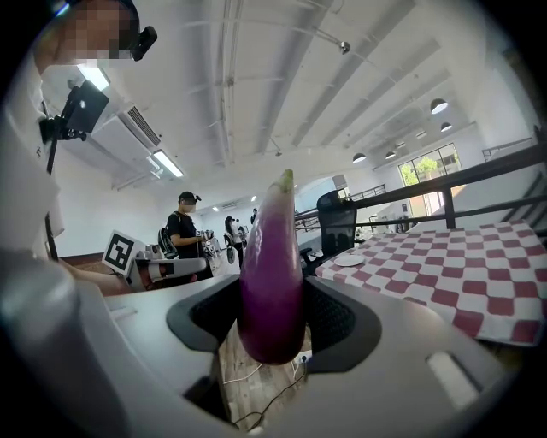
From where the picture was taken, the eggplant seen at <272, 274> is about 0.09 meters away.
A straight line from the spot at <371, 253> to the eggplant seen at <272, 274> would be 0.81 meters long.
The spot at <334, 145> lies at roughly 5.23 meters from the camera.
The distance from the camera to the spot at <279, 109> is 2.60 meters.
